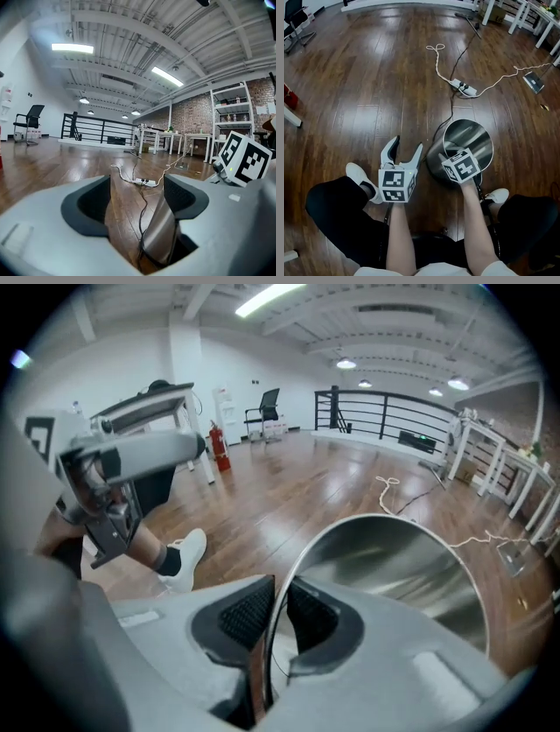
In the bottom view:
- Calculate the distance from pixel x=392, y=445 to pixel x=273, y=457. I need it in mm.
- 2233 mm
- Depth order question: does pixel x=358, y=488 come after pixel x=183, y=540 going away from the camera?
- yep
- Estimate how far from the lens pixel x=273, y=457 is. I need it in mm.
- 1412 mm
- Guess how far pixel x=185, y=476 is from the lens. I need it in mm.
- 1264 mm
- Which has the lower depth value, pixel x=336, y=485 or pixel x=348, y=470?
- pixel x=336, y=485
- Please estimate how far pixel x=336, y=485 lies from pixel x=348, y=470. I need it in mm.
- 325 mm
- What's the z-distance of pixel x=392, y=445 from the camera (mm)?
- 1823 mm
